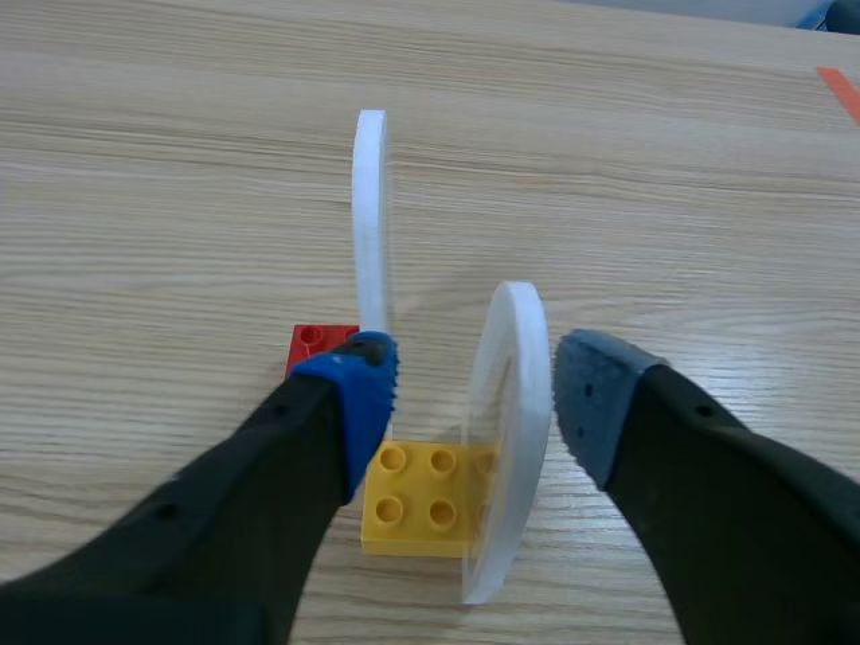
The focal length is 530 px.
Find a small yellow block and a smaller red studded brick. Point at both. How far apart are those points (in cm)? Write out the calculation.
Small yellow block: at (417, 516), depth ≈ 15.1 cm
Smaller red studded brick: at (312, 339), depth ≈ 18.8 cm
Offset in the image plane ≈ 6.3 cm
Depth offset = 18.8 − 15.1 = 3.7 cm
Total distance = √(offset in the image plane² + depth offset²) = √(6.3² + 3.7²) = 7.3 cm
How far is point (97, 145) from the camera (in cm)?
26.2
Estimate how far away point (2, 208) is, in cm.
23.3
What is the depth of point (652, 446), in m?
0.105
